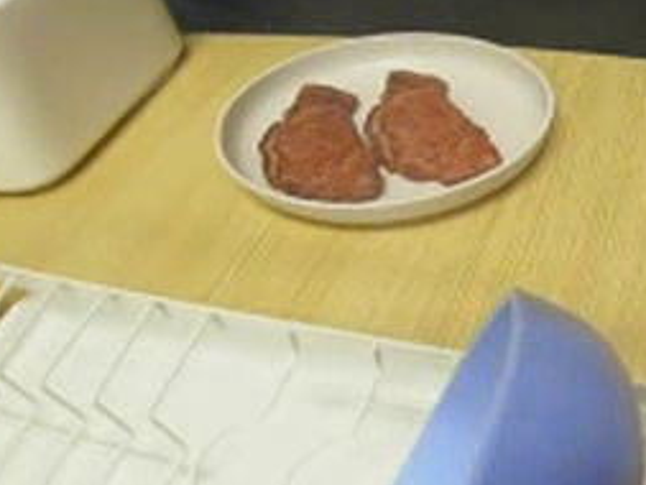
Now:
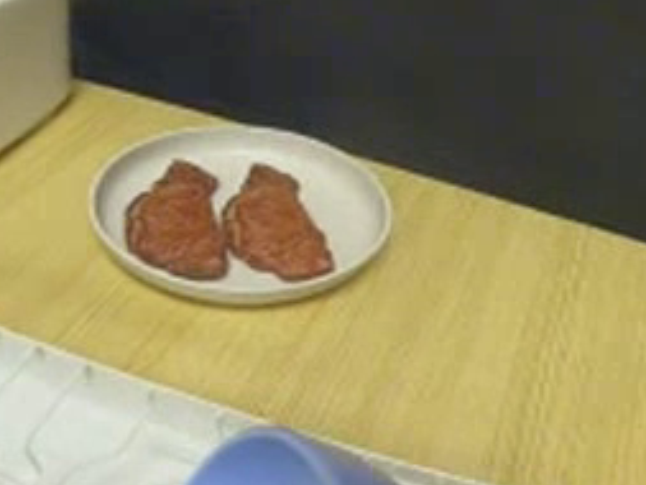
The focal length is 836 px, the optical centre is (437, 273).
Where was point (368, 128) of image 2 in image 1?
[504, 18]
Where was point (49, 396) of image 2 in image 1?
[195, 358]
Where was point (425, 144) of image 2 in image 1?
[582, 20]
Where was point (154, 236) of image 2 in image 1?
[293, 165]
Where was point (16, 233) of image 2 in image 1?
[151, 193]
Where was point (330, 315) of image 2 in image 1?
[510, 215]
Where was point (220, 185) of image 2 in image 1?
[359, 100]
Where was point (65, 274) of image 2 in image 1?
[208, 226]
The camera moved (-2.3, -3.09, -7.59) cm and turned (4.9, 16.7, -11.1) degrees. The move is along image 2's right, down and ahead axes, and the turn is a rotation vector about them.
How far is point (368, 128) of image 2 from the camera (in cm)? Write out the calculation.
In image 1: (504, 18)
Lens distortion: too large to triangulate
Estimated depth: about 68.5 cm
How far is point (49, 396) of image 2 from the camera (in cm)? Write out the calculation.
In image 1: (195, 358)
Lens distortion: too large to triangulate
Estimated depth: about 40.2 cm
